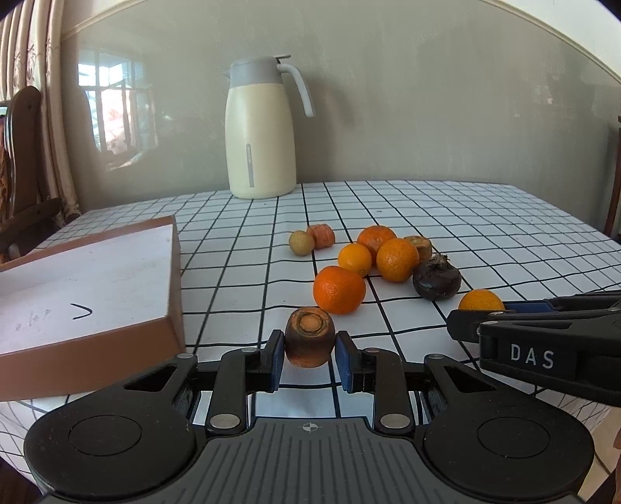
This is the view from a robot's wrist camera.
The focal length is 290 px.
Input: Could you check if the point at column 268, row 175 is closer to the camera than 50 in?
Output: Yes.
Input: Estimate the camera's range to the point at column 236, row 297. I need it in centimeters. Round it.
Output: 25 cm.
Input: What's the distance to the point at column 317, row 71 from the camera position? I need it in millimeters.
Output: 537 mm.
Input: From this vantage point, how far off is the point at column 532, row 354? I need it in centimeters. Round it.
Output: 9 cm.
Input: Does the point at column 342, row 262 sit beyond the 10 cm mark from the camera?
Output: Yes.
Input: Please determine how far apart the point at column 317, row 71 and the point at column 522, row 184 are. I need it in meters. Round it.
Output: 0.66 m.
